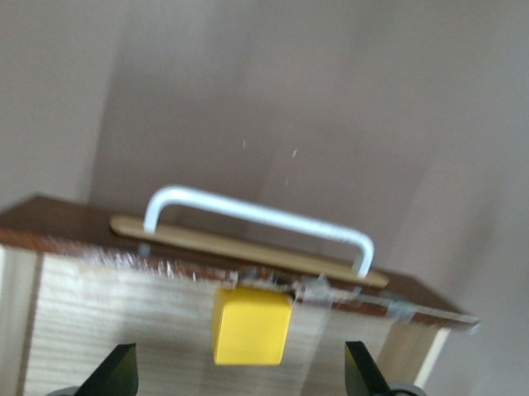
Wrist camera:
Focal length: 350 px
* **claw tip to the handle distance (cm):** 10.4
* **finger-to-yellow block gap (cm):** 6.8
